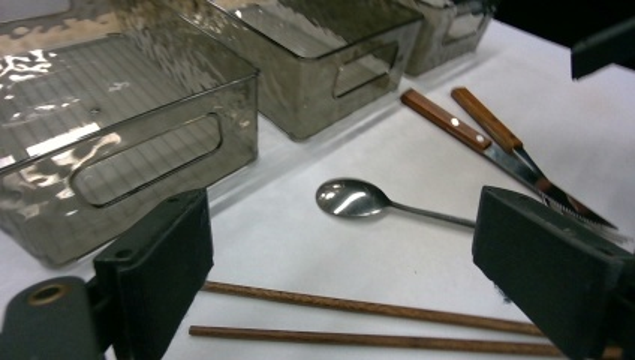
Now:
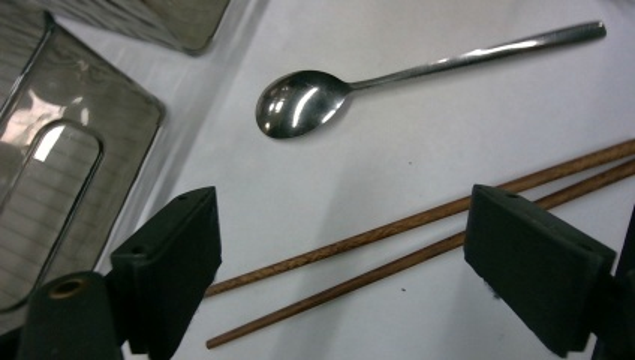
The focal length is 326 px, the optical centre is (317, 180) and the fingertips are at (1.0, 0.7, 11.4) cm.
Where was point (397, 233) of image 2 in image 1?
[390, 315]
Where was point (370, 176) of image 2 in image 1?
[382, 267]
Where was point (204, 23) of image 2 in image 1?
[310, 127]
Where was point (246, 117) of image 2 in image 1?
[309, 188]
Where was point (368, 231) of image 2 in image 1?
[367, 302]
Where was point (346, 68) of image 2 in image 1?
[392, 193]
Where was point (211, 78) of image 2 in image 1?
[297, 157]
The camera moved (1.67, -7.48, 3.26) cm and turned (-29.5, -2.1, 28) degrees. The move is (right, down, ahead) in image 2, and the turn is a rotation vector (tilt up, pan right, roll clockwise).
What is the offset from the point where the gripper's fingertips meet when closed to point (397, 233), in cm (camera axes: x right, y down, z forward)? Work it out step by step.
In image 1: (390, 315)
Lens distortion: small
Without the rotation = (390, 315) rotated by (29.5, 2.1, -28) degrees = (412, 96)
Disparity in y = 96 - 233 = -137 px
Pixels from centre = 96 - 180 = -84 px
Depth = (focal length * move down - pixels from centre * move ahead) / disparity = (326 * (-7.48) - (-84) * 3.26) / (-137) = (-2438.48 - (-273.84)) / (-137) = -2164.64 / (-137) = 15.8 cm
Right of the camera = (x - centre x) * depth / focal length = (397 - 317) * 15.8 / 326 = 3.9 cm
Down from the camera = (y - centre y) * depth / focal length = (233 - 180) * 15.8 / 326 = 2.6 cm
From the fingertips = (right, down, depth) - fingertips = (3.9, 2.6, 15.8) - (1.0, 0.7, 11.4) = (2.9, 1.9, 4.4) cm
Would closing now pinch that exact spot? no
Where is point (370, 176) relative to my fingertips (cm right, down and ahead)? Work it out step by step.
In image 1: (382, 267)
Lens distortion: small
Without the rotation = (382, 267) rotated by (29.5, 2.1, -28) degrees = (388, 56)
Disparity in y = 56 - 176 = -120 px
Pixels from centre = 56 - 180 = -124 px
Depth = (focal length * move down - pixels from centre * move ahead) / disparity = (326 * (-7.48) - (-124) * 3.26) / (-120) = (-2438.48 - (-404.24)) / (-120) = -2034.24 / (-120) = 17.0 cm
Right of the camera = (x - centre x) * depth / focal length = (370 - 317) * 17.0 / 326 = 2.8 cm
Down from the camera = (y - centre y) * depth / focal length = (176 - 180) * 17.0 / 326 = -0.2 cm
From the fingertips = (right, down, depth) - fingertips = (2.8, -0.2, 17.0) - (1.0, 0.7, 11.4) = (1.8, -0.9, 5.6) cm
Would closing now pinch that exact spot? no
